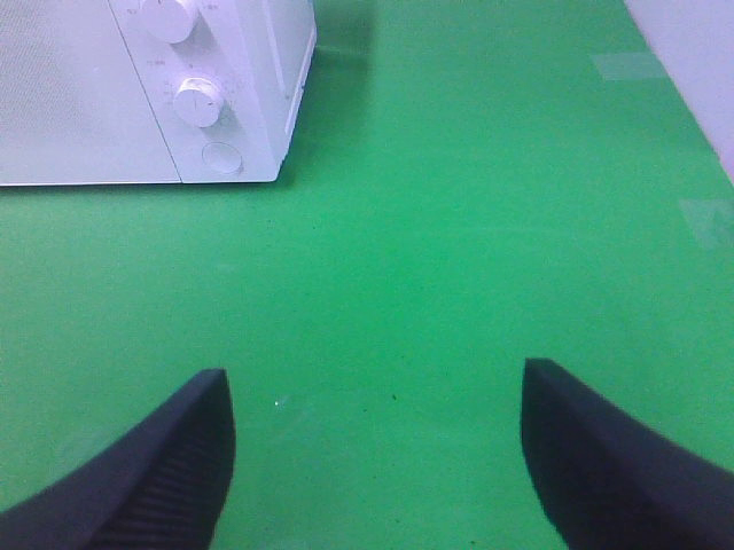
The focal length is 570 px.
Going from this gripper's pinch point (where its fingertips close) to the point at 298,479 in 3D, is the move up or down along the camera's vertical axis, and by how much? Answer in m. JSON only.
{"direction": "down", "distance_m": 0.108}

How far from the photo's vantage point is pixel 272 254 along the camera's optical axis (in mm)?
488

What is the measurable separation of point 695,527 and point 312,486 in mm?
312

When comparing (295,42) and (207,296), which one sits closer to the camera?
(207,296)

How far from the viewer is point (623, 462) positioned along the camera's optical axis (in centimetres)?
8.6

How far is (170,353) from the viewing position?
0.423 meters

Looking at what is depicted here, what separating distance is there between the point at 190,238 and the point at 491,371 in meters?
0.279

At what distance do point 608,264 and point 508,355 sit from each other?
0.129m

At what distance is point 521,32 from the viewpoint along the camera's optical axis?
0.733 m

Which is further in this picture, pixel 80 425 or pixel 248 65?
pixel 248 65

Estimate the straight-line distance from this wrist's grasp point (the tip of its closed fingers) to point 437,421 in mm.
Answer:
274

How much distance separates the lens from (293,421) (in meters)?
0.382

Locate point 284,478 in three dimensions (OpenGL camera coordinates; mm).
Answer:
(-51, -139, -356)

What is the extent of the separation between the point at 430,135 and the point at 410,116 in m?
0.041

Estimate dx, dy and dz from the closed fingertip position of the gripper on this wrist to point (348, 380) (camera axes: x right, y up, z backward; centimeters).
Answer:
(-1.4, -5.7, -28.1)

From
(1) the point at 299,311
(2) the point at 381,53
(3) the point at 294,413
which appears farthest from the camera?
(2) the point at 381,53

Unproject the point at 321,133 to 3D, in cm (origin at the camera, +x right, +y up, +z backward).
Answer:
(-4.8, 12.8, -60.5)

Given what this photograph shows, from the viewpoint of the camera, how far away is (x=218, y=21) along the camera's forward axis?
16.81 inches

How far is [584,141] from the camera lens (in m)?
0.580

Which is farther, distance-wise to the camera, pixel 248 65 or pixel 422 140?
pixel 422 140

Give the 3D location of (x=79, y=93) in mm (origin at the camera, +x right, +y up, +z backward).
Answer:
(-240, 134, -483)

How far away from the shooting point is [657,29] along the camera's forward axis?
66.6 centimetres

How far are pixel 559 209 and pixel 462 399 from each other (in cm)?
21.6

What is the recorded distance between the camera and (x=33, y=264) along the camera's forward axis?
49.2 centimetres

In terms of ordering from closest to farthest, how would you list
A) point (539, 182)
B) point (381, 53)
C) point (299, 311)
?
point (299, 311) → point (539, 182) → point (381, 53)

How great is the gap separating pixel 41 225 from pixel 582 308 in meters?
0.471

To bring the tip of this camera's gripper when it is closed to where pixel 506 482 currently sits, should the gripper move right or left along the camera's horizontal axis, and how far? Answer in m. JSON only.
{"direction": "right", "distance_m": 0.084}
